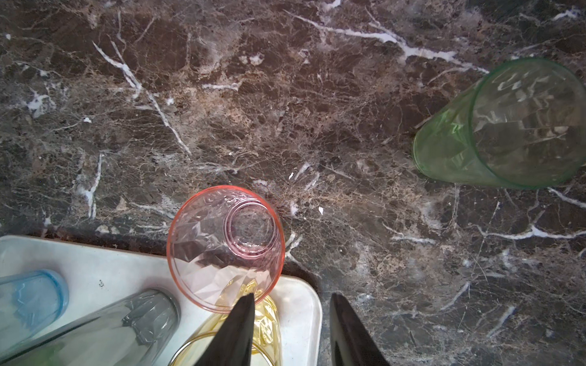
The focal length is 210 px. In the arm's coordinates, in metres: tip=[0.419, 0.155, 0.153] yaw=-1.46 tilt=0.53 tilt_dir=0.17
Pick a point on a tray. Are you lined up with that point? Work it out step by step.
Tray: at (104, 275)
Spot straight below the gripper: (295, 245)
Error right in the picture ≈ -0.217 m
Error up in the picture ≈ -0.035 m
Picture right, in the arm's axes = (cos(yaw), sin(yaw)) = (cos(-1.46), sin(-1.46)) = (0.111, -0.994)
Picture up, in the arm's axes = (-sin(yaw), cos(yaw)) = (0.994, 0.111)
Move = error right · picture right + error up · picture up = -0.217 · (0.111, -0.994) + (-0.035) · (0.994, 0.111) = (-0.059, 0.212) m
Target = tip + move = (0.419, 0.155) + (-0.059, 0.212) = (0.360, 0.367) m
Distance to move = √((-0.059)² + 0.212²) = 0.220 m
Lined up (within 0.02 m)? 0.220 ≥ 0.02, so no
